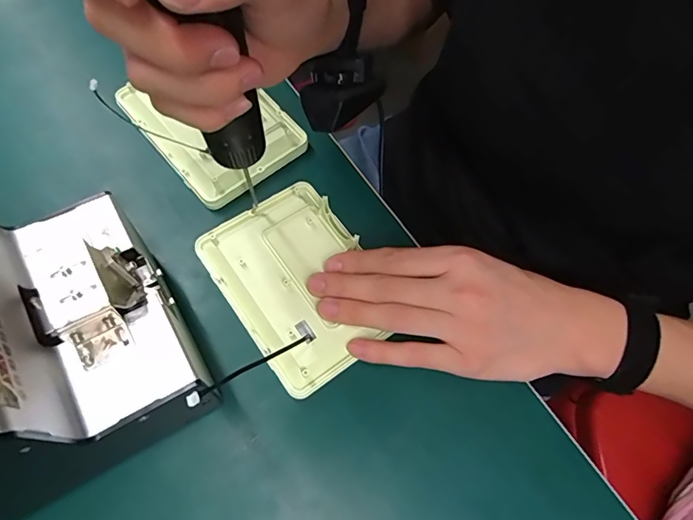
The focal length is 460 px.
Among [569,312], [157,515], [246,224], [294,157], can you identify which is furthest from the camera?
[294,157]

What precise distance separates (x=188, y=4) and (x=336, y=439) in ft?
0.815

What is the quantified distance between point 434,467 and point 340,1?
290mm

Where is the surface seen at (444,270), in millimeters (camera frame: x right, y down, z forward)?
(63, 7, 295)

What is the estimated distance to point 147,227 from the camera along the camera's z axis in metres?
0.343

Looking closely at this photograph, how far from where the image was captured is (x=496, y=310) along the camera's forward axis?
0.289 metres

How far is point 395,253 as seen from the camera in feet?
0.986

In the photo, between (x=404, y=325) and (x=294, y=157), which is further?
(x=294, y=157)

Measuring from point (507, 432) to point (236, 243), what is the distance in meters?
0.221

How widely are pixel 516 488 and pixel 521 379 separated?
0.067m

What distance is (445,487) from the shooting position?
0.928 feet

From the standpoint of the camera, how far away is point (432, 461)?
28.9cm

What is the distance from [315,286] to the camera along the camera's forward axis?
0.309 meters

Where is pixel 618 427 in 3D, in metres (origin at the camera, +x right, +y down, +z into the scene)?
(0.355, 0.218, 0.598)

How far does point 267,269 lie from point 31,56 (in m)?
0.297

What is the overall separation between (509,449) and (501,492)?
0.085ft

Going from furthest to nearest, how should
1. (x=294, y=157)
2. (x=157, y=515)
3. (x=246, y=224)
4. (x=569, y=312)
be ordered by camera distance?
(x=294, y=157)
(x=246, y=224)
(x=569, y=312)
(x=157, y=515)

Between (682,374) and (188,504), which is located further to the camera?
(682,374)

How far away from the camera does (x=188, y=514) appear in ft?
0.884

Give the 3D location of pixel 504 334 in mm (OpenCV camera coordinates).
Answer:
(101, 47, 293)

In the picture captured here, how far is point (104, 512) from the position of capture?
0.865 ft

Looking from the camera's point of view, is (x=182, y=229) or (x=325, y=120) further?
(x=182, y=229)

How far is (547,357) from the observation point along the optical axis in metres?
0.307
